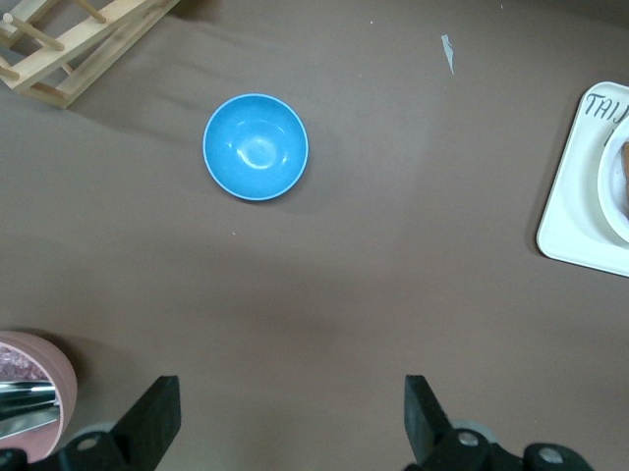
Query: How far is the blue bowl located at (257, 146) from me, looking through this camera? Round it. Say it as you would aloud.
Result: Fifty-two centimetres.
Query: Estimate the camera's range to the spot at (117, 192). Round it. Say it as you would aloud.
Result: Fifty-four centimetres.
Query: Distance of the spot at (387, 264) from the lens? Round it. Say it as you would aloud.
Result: Fifty-seven centimetres.
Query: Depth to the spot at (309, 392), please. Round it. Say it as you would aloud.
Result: Fifty-nine centimetres.
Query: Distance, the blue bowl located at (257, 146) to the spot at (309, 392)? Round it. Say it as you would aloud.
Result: Thirty-eight centimetres.
